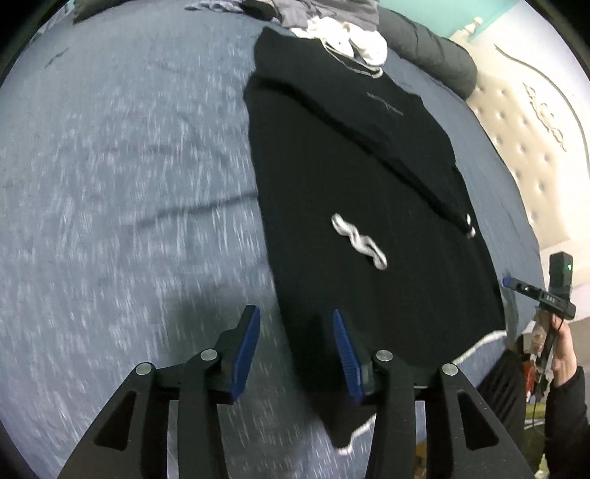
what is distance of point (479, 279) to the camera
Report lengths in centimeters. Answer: 28.5cm.
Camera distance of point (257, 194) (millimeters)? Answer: 183mm.
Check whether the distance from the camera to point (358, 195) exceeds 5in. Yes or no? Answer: Yes.
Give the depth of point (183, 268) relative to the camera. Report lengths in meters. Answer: 0.145m.
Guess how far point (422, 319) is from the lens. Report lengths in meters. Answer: 0.209m.
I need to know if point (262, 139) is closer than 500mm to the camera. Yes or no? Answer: Yes.
